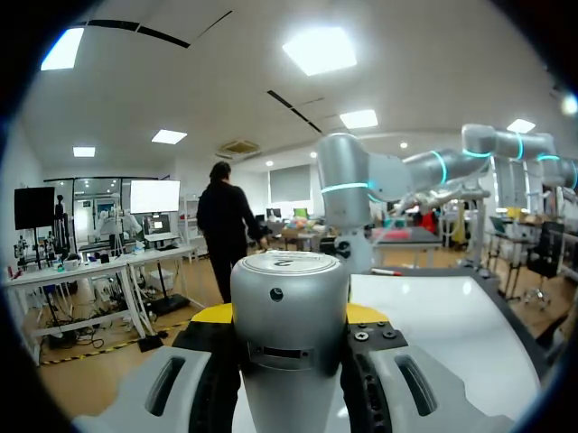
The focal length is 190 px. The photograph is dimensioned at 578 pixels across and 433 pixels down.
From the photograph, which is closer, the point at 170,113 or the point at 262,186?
the point at 170,113

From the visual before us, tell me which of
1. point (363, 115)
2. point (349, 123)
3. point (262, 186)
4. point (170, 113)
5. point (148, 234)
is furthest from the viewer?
point (262, 186)

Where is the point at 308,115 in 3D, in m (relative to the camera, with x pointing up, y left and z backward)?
(1.808, -0.248, -2.849)

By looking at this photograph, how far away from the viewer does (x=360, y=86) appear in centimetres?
191.9

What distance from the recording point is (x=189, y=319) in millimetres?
1593

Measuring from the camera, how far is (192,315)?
169.3 cm

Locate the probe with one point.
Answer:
(289, 280)

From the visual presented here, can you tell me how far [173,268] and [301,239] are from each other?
2.853 meters

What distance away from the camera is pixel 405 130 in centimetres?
313.6

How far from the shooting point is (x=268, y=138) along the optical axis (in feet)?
12.472

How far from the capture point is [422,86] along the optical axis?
1601mm

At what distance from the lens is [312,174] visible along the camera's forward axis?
5317 millimetres

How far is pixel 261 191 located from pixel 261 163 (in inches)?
44.82

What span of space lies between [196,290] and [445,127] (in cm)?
538.1

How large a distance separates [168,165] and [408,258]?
6.041 meters

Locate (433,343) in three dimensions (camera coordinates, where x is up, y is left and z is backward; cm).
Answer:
(-25.6, -29.9, -26.4)

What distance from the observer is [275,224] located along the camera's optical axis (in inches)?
209.64

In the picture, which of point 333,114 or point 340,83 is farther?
point 333,114
